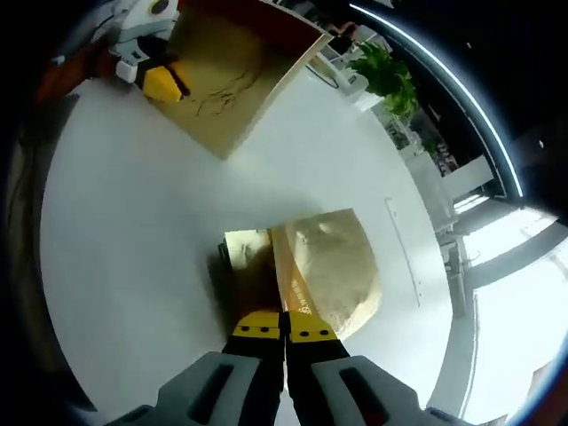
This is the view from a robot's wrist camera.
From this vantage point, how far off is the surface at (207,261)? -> 5.3 inches
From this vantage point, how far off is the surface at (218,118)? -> 5.6 inches
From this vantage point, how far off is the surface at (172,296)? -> 4.2 inches
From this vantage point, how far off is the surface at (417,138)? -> 113.9 inches
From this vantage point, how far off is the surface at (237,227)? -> 6.4 inches
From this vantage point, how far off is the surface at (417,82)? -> 142.5 inches
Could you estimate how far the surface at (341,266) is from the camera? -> 6.5 inches
